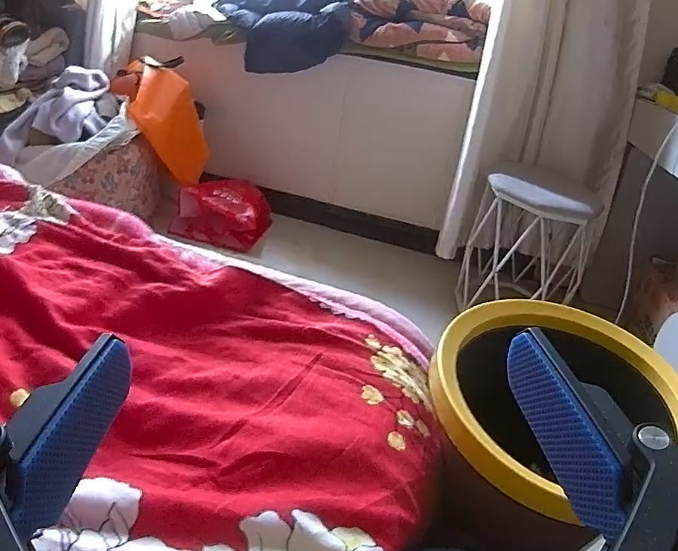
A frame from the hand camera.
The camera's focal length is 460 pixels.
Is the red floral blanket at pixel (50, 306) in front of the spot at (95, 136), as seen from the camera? Yes
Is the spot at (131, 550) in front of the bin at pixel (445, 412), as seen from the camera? Yes
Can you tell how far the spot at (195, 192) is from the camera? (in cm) About 152 cm
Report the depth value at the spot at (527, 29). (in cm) About 109 cm
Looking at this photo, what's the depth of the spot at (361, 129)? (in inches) About 61 in
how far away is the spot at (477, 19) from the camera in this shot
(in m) About 1.26 m
